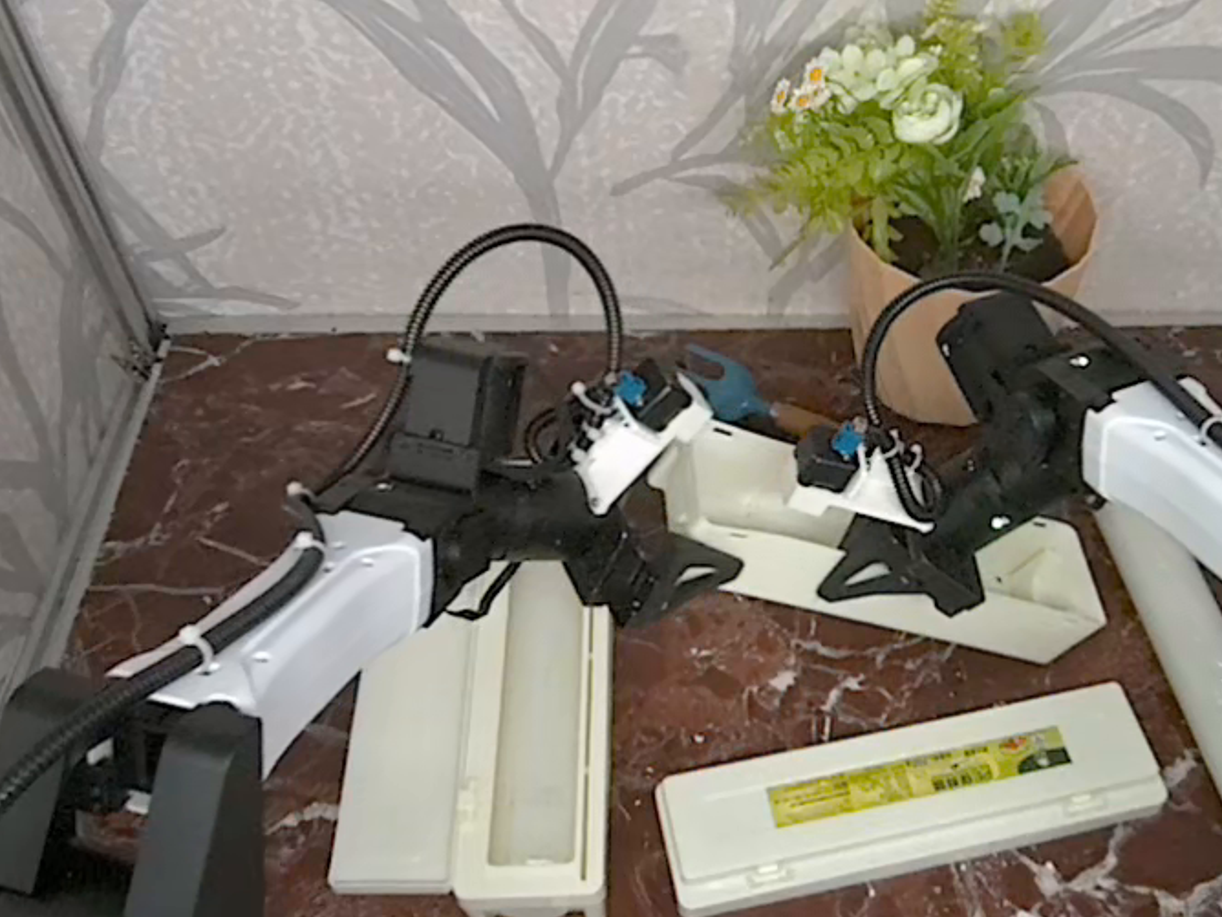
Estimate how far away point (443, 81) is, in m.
1.076
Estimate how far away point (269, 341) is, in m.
1.225
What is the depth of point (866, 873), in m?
0.902
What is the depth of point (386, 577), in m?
0.636
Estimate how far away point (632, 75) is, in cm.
108.0
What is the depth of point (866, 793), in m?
0.912
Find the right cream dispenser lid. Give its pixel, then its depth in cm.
(968, 784), 91.4 cm
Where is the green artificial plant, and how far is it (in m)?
(937, 134), 0.938 m
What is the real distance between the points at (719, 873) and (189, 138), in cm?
73.1
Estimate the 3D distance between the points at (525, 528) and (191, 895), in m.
0.334
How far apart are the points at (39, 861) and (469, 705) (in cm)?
42.6
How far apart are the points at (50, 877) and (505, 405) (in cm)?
35.0
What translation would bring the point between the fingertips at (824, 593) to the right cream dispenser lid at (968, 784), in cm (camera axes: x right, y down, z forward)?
9.9, 13.1, 1.5
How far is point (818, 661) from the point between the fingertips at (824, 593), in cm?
13.1
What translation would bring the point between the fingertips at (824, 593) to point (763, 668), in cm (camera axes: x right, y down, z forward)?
-3.7, 6.9, 11.1
